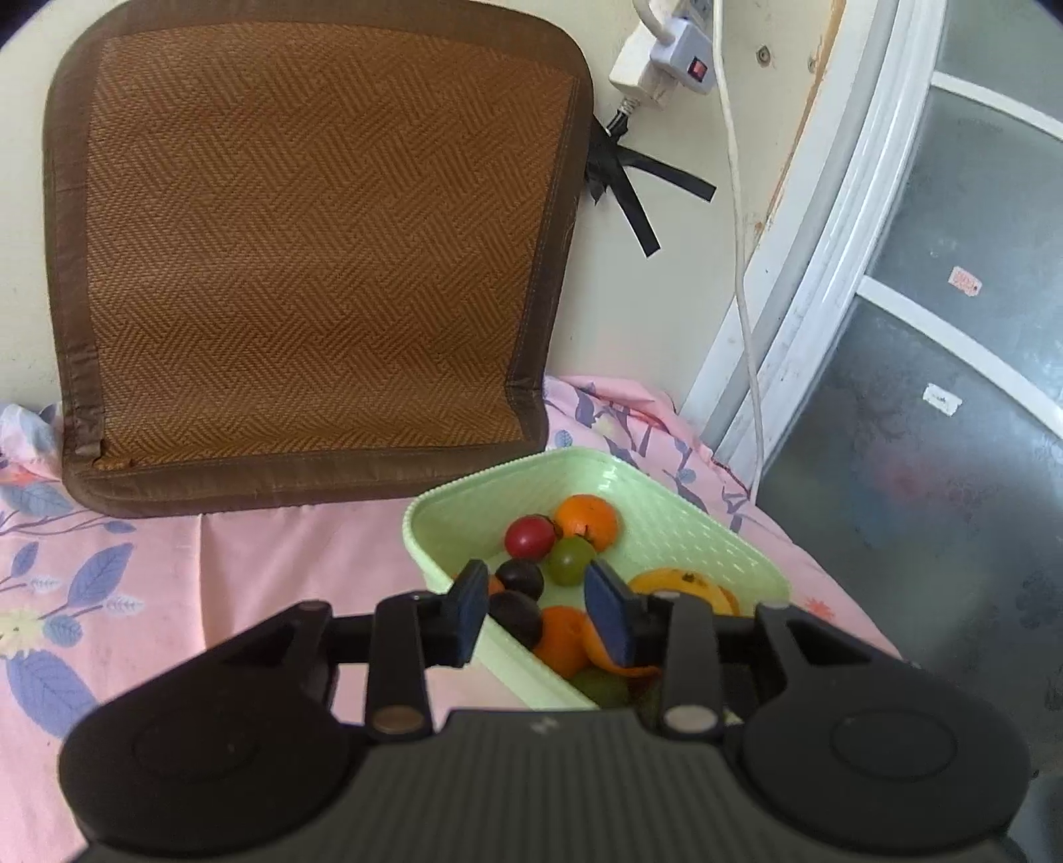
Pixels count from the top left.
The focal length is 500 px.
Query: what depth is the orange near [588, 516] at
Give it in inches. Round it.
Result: Around 12 inches.
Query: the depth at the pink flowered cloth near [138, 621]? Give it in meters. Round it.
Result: About 0.16 meters from the camera.
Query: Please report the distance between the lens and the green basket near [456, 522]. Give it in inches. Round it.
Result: Looks like 10 inches.
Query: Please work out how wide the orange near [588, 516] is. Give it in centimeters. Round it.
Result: Just about 4 centimeters.
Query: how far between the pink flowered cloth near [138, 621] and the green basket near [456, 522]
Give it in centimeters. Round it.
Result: ~18 centimeters
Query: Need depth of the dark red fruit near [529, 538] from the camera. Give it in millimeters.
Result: Around 278 millimeters.
